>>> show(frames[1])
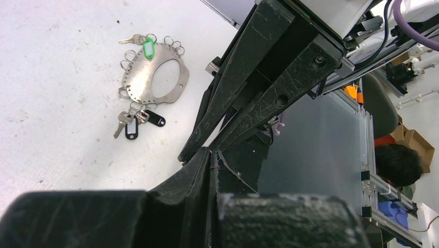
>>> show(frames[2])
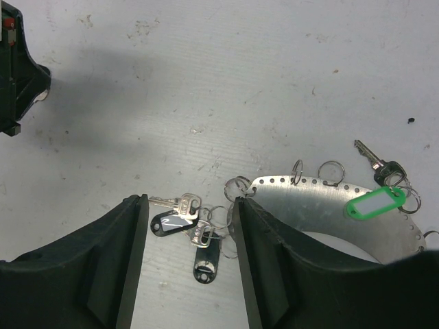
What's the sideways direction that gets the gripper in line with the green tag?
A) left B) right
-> B
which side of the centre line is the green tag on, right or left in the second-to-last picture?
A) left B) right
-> A
